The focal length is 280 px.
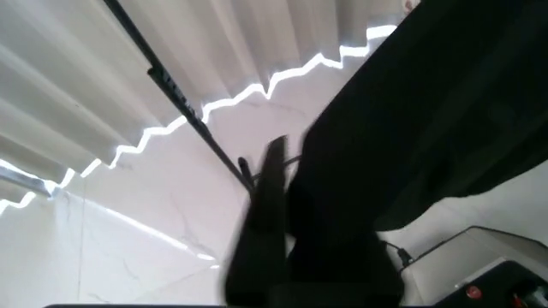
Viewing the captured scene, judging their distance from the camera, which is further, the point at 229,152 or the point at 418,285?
the point at 229,152

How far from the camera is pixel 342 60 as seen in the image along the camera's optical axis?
1.498 metres

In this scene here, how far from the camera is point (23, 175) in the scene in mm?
1362

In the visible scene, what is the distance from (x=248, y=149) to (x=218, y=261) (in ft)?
1.725

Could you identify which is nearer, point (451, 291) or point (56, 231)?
point (451, 291)

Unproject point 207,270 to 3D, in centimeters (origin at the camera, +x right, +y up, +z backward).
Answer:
(-25.5, -45.3, -108.9)

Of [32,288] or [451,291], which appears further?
[32,288]

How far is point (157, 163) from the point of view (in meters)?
1.423

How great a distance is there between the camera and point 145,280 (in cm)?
112.2

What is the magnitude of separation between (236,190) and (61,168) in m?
0.968

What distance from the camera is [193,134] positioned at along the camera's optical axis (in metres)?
1.456

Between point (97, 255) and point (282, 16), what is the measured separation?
136.7cm

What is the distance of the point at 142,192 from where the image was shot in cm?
135.4

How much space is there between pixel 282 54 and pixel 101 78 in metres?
0.852

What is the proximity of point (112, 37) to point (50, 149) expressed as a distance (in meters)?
0.679

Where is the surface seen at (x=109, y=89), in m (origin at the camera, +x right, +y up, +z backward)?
(-0.735, 0.301, -1.238)

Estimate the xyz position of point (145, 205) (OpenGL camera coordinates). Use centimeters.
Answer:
(-60.3, -23.6, -130.8)

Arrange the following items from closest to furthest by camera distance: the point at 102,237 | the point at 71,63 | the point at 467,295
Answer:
the point at 467,295, the point at 71,63, the point at 102,237

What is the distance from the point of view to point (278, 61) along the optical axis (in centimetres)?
145.5

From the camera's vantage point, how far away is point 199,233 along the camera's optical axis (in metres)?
1.175

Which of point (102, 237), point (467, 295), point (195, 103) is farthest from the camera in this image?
point (195, 103)

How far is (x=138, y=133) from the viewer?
4.899 ft

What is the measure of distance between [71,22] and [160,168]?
0.706 meters
